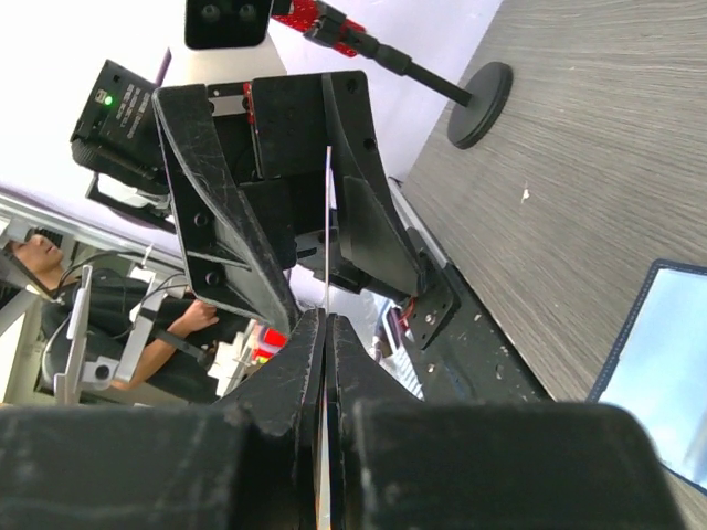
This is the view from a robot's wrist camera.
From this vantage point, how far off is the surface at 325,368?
about 101 millimetres

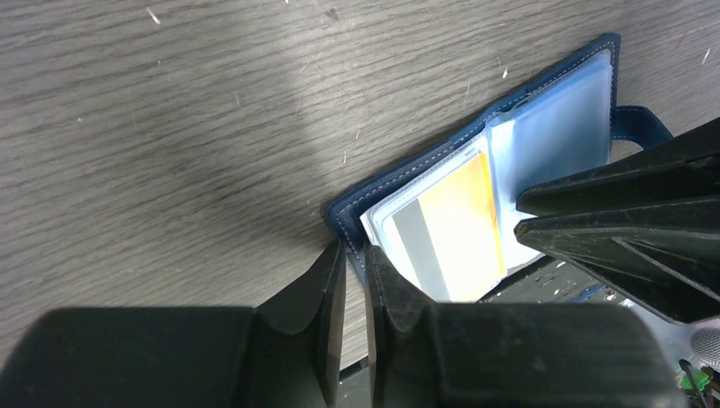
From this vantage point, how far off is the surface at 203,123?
about 108 millimetres

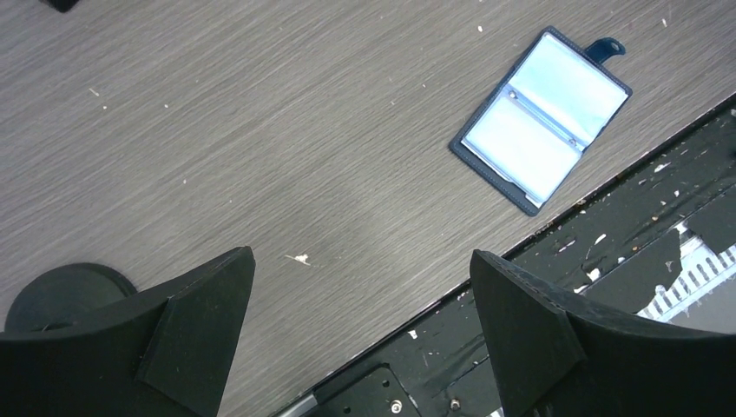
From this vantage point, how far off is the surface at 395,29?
about 356 millimetres

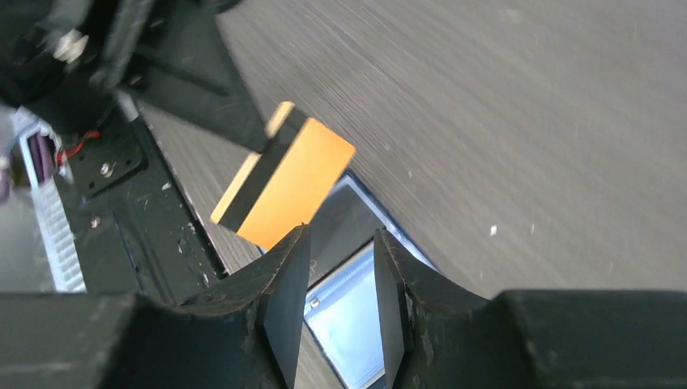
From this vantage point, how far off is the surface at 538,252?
about 260 millimetres

